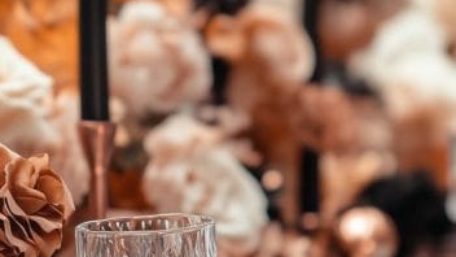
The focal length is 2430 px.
Tell me the distance between the camera and the copper candle holder at (97, 162). Give it in m. 1.43
